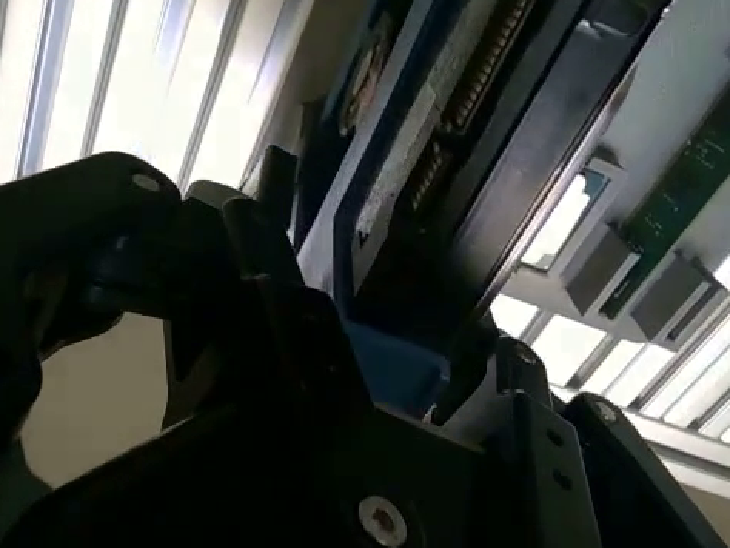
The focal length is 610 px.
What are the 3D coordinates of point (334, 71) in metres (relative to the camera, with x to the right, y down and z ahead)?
(-0.011, -0.075, 0.223)

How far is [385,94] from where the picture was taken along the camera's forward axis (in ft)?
0.385

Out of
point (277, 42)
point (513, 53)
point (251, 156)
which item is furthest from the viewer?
point (251, 156)

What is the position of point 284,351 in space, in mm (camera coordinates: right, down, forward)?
(-11, 11, 83)

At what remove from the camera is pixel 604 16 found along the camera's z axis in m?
0.075

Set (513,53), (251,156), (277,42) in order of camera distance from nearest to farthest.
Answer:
(513,53) < (277,42) < (251,156)

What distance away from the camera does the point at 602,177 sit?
0.236 metres

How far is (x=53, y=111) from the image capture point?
23.1cm

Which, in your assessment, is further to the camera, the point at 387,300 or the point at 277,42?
the point at 277,42

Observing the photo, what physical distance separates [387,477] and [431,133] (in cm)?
4.6

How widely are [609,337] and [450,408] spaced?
21.3cm

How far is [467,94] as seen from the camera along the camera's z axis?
0.269 ft

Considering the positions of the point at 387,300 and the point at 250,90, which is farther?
the point at 250,90

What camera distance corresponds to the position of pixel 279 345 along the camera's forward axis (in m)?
0.084

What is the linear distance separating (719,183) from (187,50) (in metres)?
0.199

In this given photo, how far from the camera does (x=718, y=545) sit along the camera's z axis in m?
0.093

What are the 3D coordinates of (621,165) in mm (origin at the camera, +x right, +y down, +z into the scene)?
(101, -43, 242)

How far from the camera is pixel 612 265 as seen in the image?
246 mm

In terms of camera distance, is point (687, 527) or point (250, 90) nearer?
point (687, 527)

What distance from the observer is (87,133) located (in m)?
0.237

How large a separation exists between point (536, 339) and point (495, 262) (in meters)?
0.218

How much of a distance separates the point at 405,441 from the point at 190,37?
0.185 meters

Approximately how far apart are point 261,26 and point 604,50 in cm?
16.7
